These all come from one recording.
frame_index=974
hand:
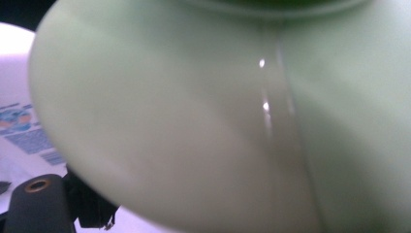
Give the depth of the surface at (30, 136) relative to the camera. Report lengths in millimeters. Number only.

206

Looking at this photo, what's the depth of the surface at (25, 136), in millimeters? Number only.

206

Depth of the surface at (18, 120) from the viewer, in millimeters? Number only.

191

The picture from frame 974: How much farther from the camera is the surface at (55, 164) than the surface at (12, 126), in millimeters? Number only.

53

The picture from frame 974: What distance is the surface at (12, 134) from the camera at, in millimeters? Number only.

201

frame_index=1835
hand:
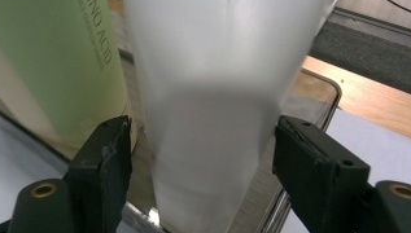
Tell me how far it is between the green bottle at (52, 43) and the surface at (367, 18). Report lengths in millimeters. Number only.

1621

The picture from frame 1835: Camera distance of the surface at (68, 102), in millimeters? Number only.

149

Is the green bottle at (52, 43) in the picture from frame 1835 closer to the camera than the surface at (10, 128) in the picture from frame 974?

yes

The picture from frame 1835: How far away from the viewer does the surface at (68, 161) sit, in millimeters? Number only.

162

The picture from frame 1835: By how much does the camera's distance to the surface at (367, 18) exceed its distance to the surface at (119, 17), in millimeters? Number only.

1147

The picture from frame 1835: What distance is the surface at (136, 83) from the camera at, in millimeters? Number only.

296

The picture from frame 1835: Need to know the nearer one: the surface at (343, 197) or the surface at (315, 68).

surface at (343, 197)

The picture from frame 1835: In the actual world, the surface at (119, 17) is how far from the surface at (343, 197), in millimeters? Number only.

276

